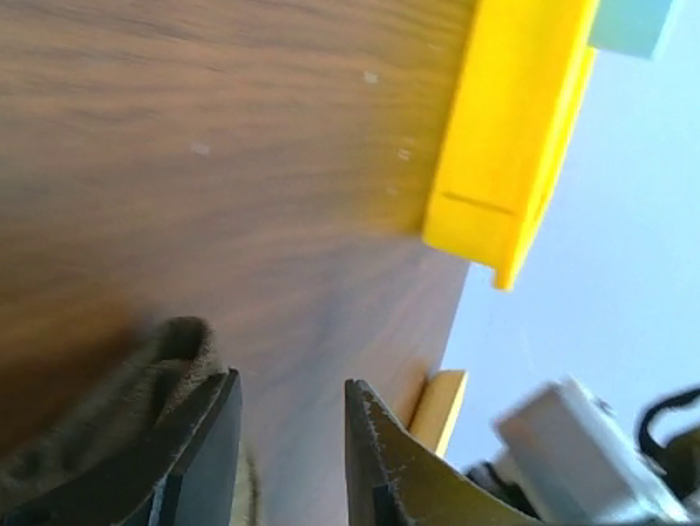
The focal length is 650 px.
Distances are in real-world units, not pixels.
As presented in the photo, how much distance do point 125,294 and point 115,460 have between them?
53mm

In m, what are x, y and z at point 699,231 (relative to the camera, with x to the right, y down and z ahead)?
(0.381, -0.034, 0.716)

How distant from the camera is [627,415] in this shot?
2.570ft

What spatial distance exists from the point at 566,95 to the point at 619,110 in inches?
16.21

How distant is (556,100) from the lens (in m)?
0.354

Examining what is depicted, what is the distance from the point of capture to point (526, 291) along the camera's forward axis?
0.793 m

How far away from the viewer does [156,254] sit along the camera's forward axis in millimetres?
143

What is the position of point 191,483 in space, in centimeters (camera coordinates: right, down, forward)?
(-2.2, 3.1, 8.9)

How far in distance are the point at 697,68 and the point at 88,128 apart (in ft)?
2.381

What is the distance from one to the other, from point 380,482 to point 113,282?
0.074 metres

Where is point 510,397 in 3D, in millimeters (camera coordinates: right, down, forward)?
(204, 172, 829)

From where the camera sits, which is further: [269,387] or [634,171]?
[634,171]

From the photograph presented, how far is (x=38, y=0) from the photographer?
3.70 inches

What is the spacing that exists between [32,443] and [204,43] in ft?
0.289

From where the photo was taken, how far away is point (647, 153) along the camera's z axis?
0.718m

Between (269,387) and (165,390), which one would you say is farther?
(269,387)

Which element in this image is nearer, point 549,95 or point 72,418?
point 72,418

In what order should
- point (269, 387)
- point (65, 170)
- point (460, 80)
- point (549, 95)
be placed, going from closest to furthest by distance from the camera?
point (65, 170), point (269, 387), point (549, 95), point (460, 80)

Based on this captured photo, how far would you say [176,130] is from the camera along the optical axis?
0.446 feet

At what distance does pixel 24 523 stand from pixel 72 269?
6.1 centimetres

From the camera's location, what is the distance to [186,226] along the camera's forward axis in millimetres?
151

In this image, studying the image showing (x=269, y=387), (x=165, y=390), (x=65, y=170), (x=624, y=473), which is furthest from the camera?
(x=269, y=387)

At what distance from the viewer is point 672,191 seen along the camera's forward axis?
718 mm
